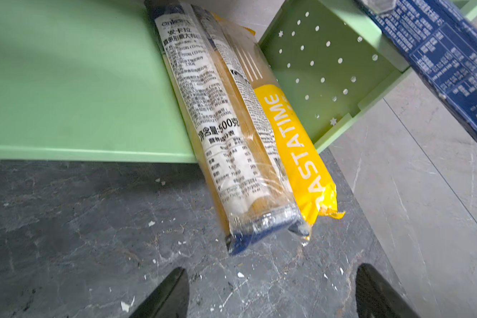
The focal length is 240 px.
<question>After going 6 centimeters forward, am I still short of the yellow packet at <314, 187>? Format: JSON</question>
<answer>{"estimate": true}</answer>
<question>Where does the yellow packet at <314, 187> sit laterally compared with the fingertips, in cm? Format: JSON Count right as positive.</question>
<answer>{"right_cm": 3.7}</answer>
